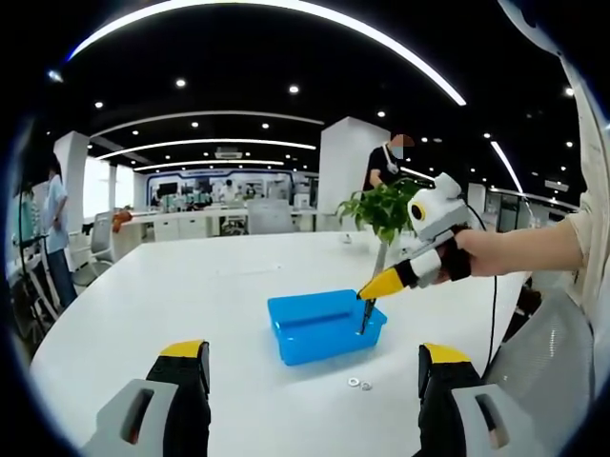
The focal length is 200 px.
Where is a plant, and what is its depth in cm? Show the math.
Location: (379, 207)
Edge pixels: (374, 188), (389, 244)
Apparent size = √((389 − 374)² + (244 − 188)²) = 58 px
Real size ≈ 22.3 cm
Depth = focal length × real size / apparent size = 200 × 22.3 / 58 = 76.9 cm
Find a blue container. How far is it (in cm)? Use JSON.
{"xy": [316, 326], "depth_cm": 34.1}
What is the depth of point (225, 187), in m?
4.672
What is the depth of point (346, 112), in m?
3.067
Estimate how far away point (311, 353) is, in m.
0.248
